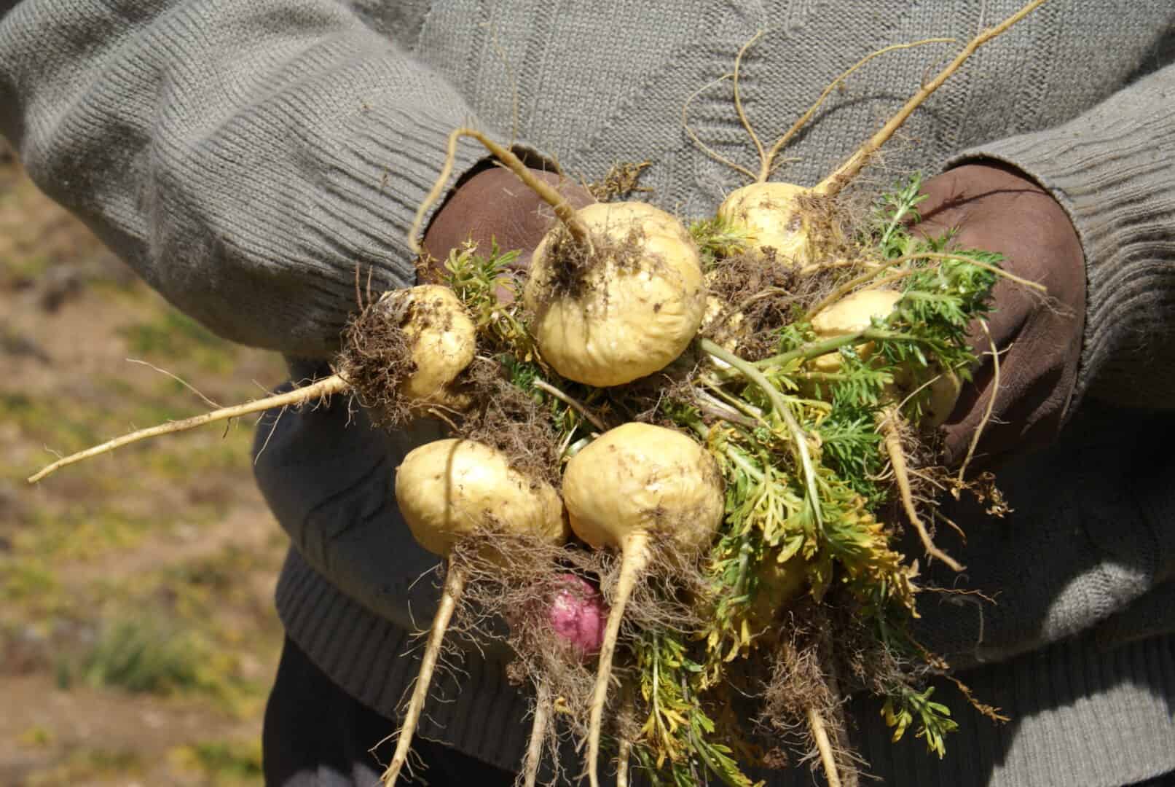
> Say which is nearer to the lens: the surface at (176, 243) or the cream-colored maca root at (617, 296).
the cream-colored maca root at (617, 296)
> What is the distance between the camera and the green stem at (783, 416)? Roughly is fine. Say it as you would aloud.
fifty-seven centimetres
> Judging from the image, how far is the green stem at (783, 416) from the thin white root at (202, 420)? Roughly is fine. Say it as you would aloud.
twenty-one centimetres
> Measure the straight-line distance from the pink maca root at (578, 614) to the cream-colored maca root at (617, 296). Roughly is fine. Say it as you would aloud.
eleven centimetres
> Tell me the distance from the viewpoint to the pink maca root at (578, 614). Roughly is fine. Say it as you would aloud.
fifty-nine centimetres
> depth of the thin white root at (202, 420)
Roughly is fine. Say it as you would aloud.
sixty centimetres
